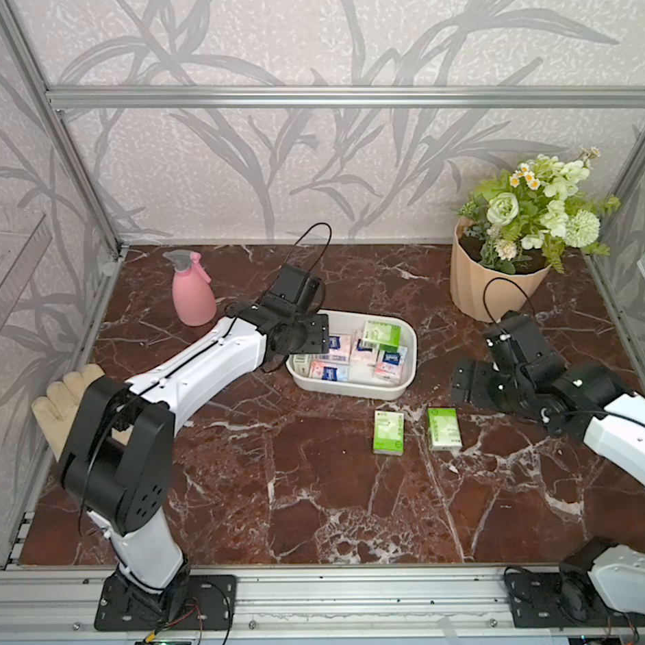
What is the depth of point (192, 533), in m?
0.813
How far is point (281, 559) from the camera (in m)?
0.789
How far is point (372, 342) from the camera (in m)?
0.984
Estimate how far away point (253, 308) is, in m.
0.669
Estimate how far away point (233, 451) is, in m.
0.903
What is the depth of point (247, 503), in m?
0.846
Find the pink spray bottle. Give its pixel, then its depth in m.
(194, 302), 1.047 m
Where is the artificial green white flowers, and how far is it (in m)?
(517, 211), 0.897 m
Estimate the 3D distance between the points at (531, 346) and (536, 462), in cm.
39.4
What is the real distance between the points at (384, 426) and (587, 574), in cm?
36.8
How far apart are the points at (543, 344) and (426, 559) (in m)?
0.418
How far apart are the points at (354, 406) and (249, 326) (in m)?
0.400
